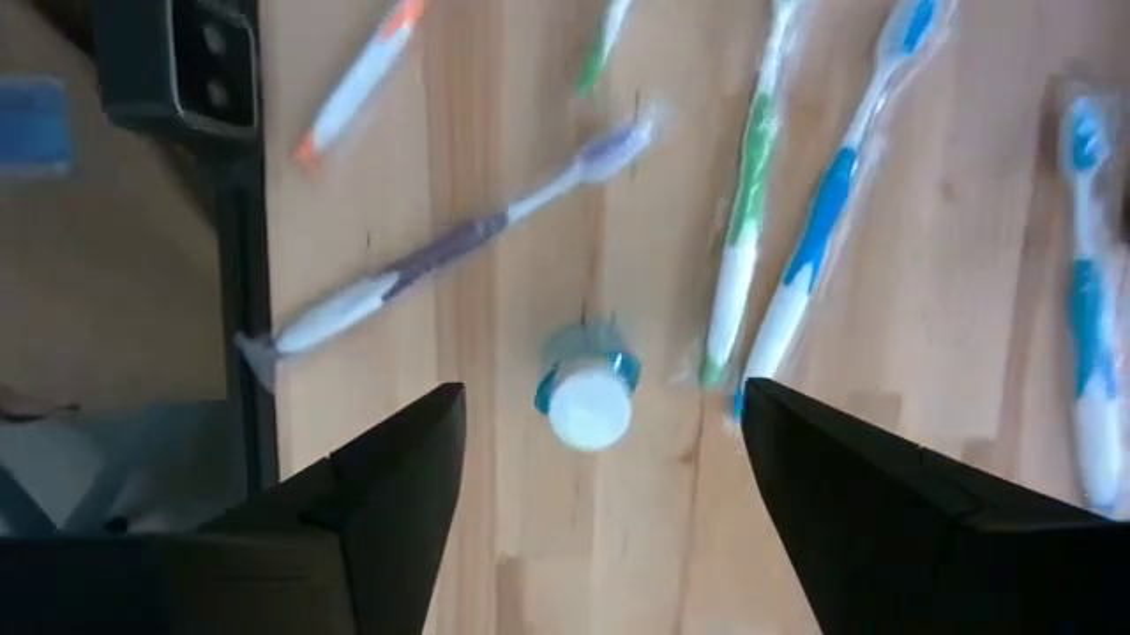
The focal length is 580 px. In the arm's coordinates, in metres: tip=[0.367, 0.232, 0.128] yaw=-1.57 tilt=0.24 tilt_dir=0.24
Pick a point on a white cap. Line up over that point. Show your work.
White cap: pixel (590, 399)
Going straight down, the gripper lands at: (610, 358)
Offset right in the image ≈ -0.006 m
Offset up in the image ≈ -0.010 m
Image right, in the arm's axes = (cos(yaw), sin(yaw)) = (cos(-1.57), sin(-1.57)) = (0.001, -1.000)
Image up, in the arm's axes = (-sin(yaw), cos(yaw)) = (1.000, 0.001)
Move = offset right × image right + offset up × image up = -0.006 × (0.001, -1.000) + (-0.010) × (1.000, 0.001) = (-0.010, 0.006) m
Goal = tip + move = (0.367, 0.232) + (-0.010, 0.006) = (0.357, 0.238) m
Length of the move = √((-0.010)² + 0.006²) = 0.012 m
Lined up before the move (within 0.02 m)? 0.012 < 0.02, so yes
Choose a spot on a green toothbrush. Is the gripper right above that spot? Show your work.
Green toothbrush: pixel (763, 124)
Going straight down, the gripper lands at: (610, 358)
Offset right in the image ≈ 0.061 m
Offset up in the image ≈ 0.078 m
Image right, in the arm's axes = (cos(yaw), sin(yaw)) = (cos(-1.57), sin(-1.57)) = (0.001, -1.000)
Image up, in the arm's axes = (-sin(yaw), cos(yaw)) = (1.000, 0.001)
Move = offset right × image right + offset up × image up = 0.061 × (0.001, -1.000) + 0.078 × (1.000, 0.001) = (0.078, -0.061) m
Goal = tip + move = (0.367, 0.232) + (0.078, -0.061) = (0.445, 0.171) m
Length of the move = √(0.078² + (-0.061)²) = 0.099 m
Lined up (within 0.02 m)? 0.099 ≥ 0.02, so no
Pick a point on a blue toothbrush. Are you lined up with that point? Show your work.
Blue toothbrush: pixel (1084, 138)
Going straight down, the gripper lands at: (610, 358)
Offset right in the image ≈ 0.185 m
Offset up in the image ≈ 0.073 m
Image right, in the arm's axes = (cos(yaw), sin(yaw)) = (cos(-1.57), sin(-1.57)) = (0.001, -1.000)
Image up, in the arm's axes = (-sin(yaw), cos(yaw)) = (1.000, 0.001)
Move = offset right × image right + offset up × image up = 0.185 × (0.001, -1.000) + 0.073 × (1.000, 0.001) = (0.073, -0.185) m
Goal = tip + move = (0.367, 0.232) + (0.073, -0.185) = (0.440, 0.047) m
Length of the move = √(0.073² + (-0.185)²) = 0.199 m
Lined up (within 0.02 m)? 0.199 ≥ 0.02, so no
